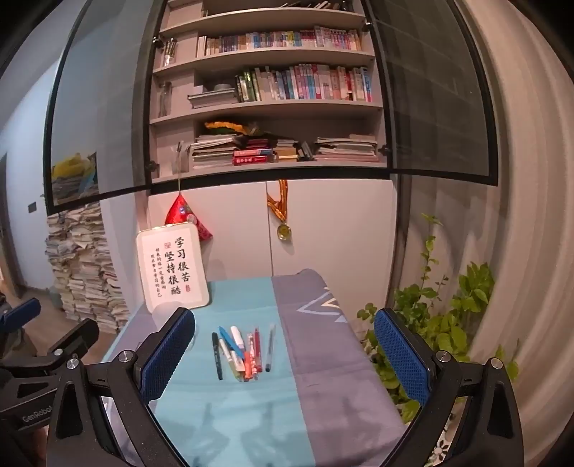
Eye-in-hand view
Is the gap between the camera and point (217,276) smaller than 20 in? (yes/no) no
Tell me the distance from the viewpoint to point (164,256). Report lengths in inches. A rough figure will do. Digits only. 22
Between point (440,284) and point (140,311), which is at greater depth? point (440,284)
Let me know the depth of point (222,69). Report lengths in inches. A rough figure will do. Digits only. 30
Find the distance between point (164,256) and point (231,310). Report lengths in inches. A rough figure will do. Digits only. 10
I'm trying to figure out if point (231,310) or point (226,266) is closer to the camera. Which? point (231,310)
